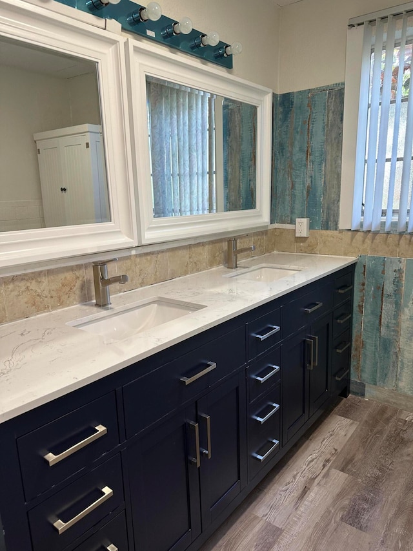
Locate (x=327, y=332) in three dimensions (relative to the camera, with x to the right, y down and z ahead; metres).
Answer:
(0.68, 0.32, 2.21)

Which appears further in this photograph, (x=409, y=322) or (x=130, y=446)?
(x=409, y=322)

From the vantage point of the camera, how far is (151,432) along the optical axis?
1.15m

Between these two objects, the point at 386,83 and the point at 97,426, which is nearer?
the point at 97,426

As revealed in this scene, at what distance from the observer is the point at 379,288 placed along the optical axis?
2371 mm

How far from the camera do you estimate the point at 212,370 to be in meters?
1.36

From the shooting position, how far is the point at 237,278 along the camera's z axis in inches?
80.1

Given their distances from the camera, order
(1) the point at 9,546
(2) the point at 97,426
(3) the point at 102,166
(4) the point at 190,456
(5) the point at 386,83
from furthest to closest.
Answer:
(5) the point at 386,83
(3) the point at 102,166
(4) the point at 190,456
(2) the point at 97,426
(1) the point at 9,546

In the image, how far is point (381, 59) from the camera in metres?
2.12

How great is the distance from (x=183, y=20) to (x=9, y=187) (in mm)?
1008

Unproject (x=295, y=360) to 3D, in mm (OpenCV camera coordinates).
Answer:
(431, 411, 1906)

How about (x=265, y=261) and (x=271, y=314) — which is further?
(x=265, y=261)

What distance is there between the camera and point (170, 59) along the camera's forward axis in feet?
5.63

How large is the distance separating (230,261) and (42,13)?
54.5 inches

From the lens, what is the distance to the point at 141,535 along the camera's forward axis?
1.15m

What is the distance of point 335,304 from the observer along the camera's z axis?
2.25 metres

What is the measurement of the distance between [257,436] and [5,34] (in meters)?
1.71

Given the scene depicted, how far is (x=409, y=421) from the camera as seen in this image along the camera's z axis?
2285mm

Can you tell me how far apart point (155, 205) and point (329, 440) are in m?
1.54

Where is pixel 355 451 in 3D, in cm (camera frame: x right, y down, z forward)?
(77, 91, 204)

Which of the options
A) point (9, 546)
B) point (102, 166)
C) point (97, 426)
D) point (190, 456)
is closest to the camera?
point (9, 546)

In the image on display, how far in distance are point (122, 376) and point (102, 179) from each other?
85 centimetres

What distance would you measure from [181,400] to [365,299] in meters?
1.62
